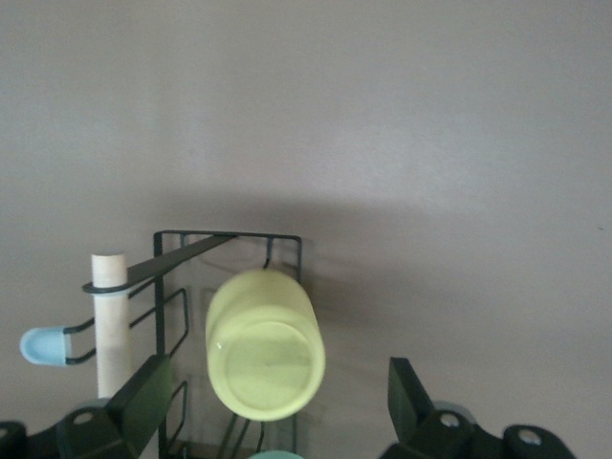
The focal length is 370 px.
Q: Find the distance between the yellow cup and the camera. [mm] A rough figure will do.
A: 191 millimeters
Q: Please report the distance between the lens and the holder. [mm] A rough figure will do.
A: 234 millimeters
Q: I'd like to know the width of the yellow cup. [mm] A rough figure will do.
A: 61 millimeters
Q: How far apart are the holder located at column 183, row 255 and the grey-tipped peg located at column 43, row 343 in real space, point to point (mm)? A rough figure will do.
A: 84 millimeters
